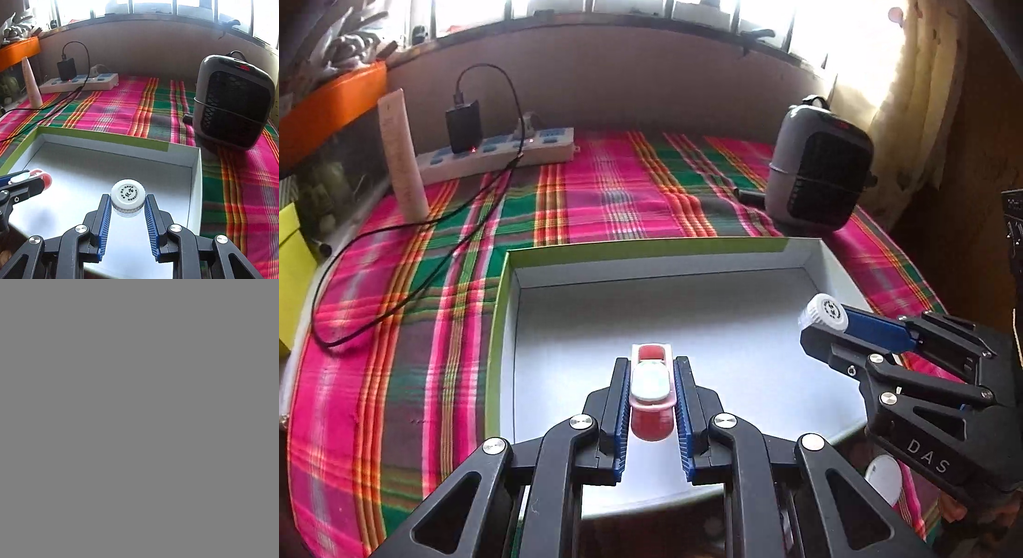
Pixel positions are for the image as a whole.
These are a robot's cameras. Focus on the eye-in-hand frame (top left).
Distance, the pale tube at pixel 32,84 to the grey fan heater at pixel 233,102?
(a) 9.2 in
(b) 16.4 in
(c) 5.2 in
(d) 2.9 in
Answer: b
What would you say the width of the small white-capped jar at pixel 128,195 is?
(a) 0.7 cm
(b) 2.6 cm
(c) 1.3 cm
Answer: b
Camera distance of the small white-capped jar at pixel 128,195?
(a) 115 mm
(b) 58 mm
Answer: a
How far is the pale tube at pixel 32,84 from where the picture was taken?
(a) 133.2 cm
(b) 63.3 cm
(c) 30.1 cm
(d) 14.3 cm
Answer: c
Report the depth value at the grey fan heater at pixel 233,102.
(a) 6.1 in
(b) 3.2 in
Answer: a
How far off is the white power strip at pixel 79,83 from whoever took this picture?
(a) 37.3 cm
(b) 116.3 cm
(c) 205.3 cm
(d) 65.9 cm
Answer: a
